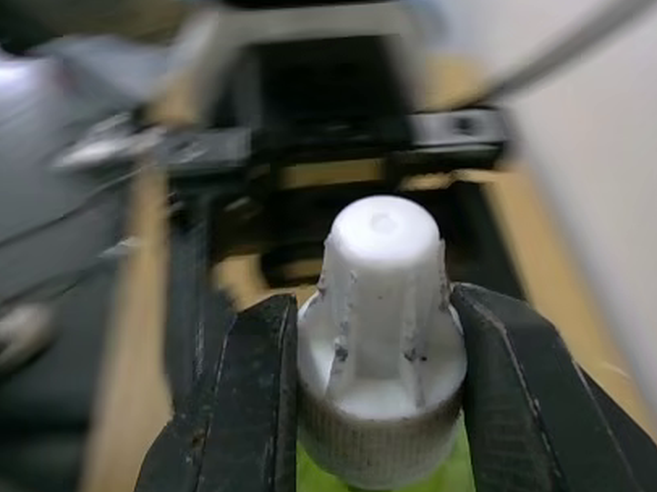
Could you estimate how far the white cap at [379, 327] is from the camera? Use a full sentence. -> The camera is separated from the white cap at [379, 327] by 82 mm.
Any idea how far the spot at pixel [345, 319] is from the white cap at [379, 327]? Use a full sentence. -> The distance of the spot at pixel [345, 319] from the white cap at [379, 327] is about 5 mm.
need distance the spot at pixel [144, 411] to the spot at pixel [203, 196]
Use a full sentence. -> The distance from the spot at pixel [144, 411] to the spot at pixel [203, 196] is 252 mm.
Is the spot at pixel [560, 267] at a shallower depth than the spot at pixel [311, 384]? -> no
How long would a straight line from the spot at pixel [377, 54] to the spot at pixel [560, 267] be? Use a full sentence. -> The segment joining the spot at pixel [377, 54] and the spot at pixel [560, 267] has a length of 325 mm.
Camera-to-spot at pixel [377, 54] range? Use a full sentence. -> The z-distance from the camera to the spot at pixel [377, 54] is 145 mm.
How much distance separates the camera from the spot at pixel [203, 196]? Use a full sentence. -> In camera coordinates, the spot at pixel [203, 196] has a depth of 138 mm.
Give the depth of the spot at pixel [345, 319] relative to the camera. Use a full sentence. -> Seen from the camera, the spot at pixel [345, 319] lies at a depth of 84 mm.
